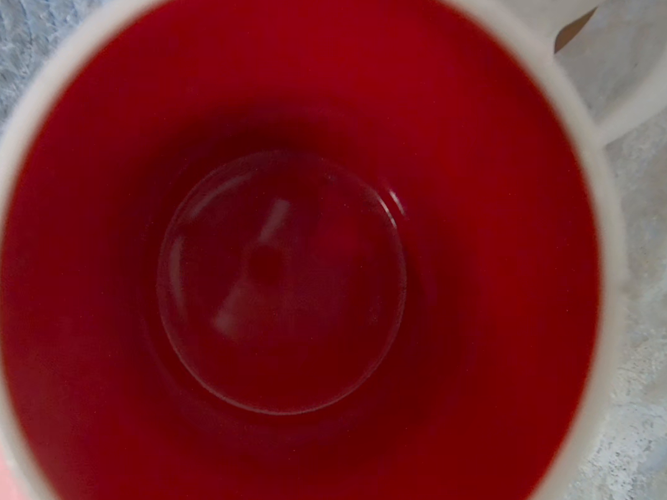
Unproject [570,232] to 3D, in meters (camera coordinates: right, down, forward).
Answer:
(0.033, -0.002, 0.064)

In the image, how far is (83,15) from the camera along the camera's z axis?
142 mm

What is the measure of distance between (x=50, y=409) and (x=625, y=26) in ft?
0.737

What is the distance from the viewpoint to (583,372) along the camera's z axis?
0.195ft

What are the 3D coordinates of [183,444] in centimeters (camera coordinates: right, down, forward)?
(-3.2, 3.9, 8.3)

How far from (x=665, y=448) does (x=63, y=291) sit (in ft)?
0.829

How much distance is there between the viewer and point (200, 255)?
0.120m

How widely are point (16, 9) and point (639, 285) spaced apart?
25.7 cm

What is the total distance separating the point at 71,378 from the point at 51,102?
39 millimetres

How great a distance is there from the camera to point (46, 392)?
0.055 m

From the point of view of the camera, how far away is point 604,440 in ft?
0.639

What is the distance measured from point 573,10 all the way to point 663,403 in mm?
167

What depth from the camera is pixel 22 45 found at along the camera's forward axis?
139 mm

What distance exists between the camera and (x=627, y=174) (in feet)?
0.620

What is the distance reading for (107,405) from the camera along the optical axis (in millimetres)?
70

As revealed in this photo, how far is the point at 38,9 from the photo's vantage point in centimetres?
14.0

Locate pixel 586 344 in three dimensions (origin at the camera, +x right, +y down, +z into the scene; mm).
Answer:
(34, 13, 60)
